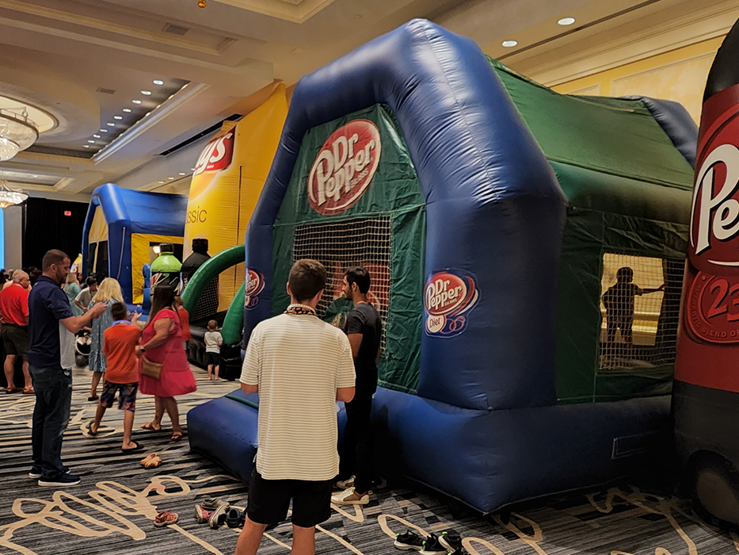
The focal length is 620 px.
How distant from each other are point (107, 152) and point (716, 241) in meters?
13.5

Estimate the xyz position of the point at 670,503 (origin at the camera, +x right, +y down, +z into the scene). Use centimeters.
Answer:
(172, 131, 387)

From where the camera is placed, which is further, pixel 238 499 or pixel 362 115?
pixel 362 115

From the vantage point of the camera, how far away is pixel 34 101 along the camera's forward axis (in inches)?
378

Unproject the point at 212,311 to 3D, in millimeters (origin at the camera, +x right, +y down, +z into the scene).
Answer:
(-2242, 486, 8549)

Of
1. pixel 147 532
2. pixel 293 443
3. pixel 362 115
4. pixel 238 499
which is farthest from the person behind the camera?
pixel 362 115

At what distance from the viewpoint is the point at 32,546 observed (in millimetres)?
2718

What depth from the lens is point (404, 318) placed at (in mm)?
3874

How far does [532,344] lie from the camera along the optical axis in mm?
3332

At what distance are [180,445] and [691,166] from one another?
4192mm

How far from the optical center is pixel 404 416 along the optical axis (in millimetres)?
3629

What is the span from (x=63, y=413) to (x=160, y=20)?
537cm

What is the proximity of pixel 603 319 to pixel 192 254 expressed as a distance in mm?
5978

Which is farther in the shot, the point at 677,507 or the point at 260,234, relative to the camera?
the point at 260,234

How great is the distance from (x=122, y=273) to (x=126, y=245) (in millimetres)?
549

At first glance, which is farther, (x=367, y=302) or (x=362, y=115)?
(x=362, y=115)

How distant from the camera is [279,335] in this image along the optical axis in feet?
7.47

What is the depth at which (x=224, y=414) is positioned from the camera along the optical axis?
395 centimetres

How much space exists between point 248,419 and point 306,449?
1643 mm

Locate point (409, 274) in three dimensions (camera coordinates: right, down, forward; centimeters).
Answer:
(22, -2, 382)

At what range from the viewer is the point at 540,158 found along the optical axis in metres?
3.36

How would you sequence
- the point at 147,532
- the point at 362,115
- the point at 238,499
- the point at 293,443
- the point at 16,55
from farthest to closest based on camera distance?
the point at 16,55, the point at 362,115, the point at 238,499, the point at 147,532, the point at 293,443

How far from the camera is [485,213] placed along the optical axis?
10.6 ft
